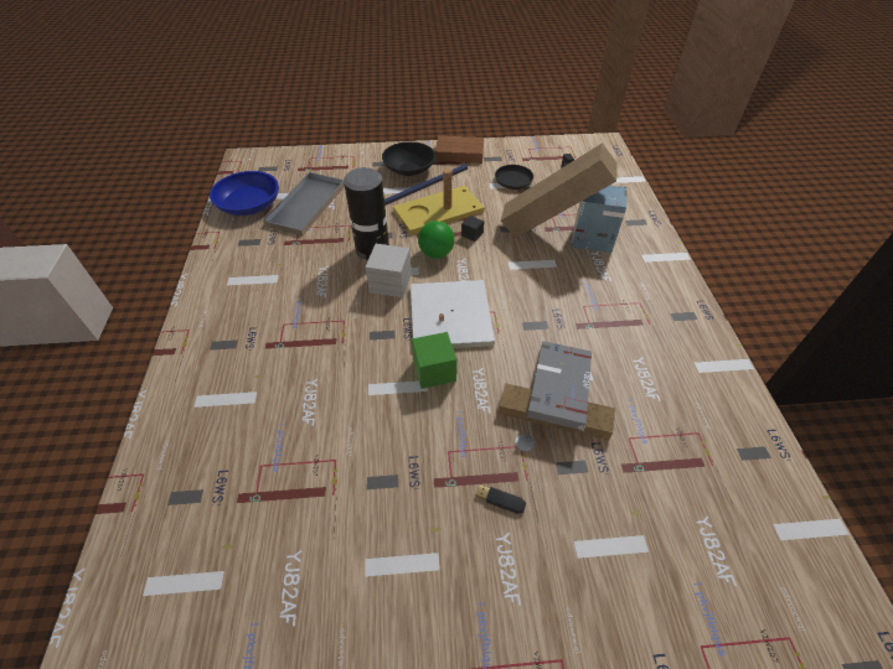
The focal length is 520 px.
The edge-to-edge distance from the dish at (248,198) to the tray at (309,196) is 0.4in.
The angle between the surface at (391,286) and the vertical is 0 degrees.
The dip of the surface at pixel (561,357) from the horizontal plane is 12 degrees.
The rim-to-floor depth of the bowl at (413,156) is 1.1in.
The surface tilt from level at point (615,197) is 0 degrees.
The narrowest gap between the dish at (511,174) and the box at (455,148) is 1.7in.
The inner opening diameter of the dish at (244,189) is 4.2in.
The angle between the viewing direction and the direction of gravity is 40 degrees.
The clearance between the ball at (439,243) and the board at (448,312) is 1.9in.
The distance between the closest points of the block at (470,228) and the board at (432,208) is 1.0in.
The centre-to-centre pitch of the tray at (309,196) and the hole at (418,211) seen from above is 7.7in.
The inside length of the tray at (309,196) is 5.8in.
